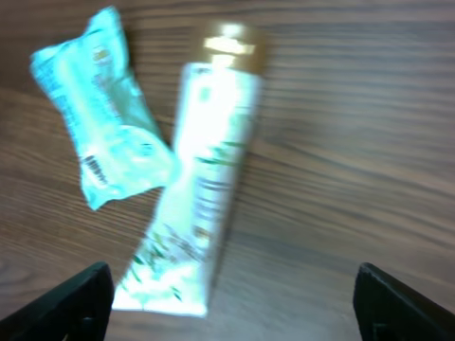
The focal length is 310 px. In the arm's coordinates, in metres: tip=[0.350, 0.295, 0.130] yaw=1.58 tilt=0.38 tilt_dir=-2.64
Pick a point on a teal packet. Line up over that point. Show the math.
Teal packet: at (80, 70)
Going straight down, the gripper lands at: (267, 199)
Error right in the image ≈ -0.129 m
Error up in the image ≈ 0.092 m
Image right, in the arm's axes = (cos(yaw), sin(yaw)) = (cos(1.58), sin(1.58)) = (-0.009, 1.000)
Image up, in the arm's axes = (-sin(yaw), cos(yaw)) = (-1.000, -0.009)
Move = error right × image right + error up × image up = -0.129 × (-0.009, 1.000) + 0.092 × (-1.000, -0.009) = (-0.091, -0.130) m
Goal = tip + move = (0.350, 0.295) + (-0.091, -0.130) = (0.259, 0.165) m
Length of the move = √((-0.091)² + (-0.130)²) = 0.159 m
Already lined up (within 0.02 m)? 0.159 ≥ 0.02, so no
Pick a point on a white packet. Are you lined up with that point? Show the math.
White packet: at (166, 280)
Going straight down, the gripper lands at: (267, 199)
Error right in the image ≈ -0.064 m
Error up in the image ≈ -0.052 m
Image right, in the arm's axes = (cos(yaw), sin(yaw)) = (cos(1.58), sin(1.58)) = (-0.009, 1.000)
Image up, in the arm's axes = (-sin(yaw), cos(yaw)) = (-1.000, -0.009)
Move = error right × image right + error up × image up = -0.064 × (-0.009, 1.000) + (-0.052) × (-1.000, -0.009) = (0.053, -0.064) m
Goal = tip + move = (0.350, 0.295) + (0.053, -0.064) = (0.403, 0.231) m
Length of the move = √(0.053² + (-0.064)²) = 0.083 m
Lined up (within 0.02 m)? 0.083 ≥ 0.02, so no
